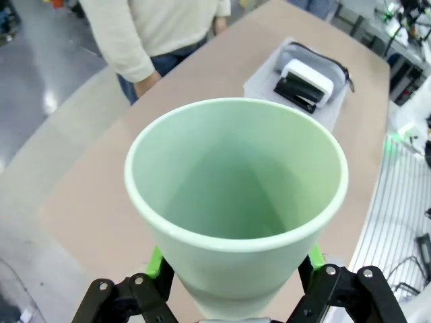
Looking at this photo, what's the depth of the pale green cup @ column 236, row 201? (Unit: cm) Round it. Return JSON.
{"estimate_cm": 15}
Looking at this photo, what's the depth of the surface at column 313, row 183? (Unit: cm) Round it. Return JSON.
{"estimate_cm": 11}
Looking at this photo, what's the depth of the surface at column 119, row 40? (Unit: cm) Round it. Return JSON.
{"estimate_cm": 47}
Looking at this photo, what's the depth of the surface at column 371, row 263? (Unit: cm) Round it. Return JSON.
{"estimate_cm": 59}
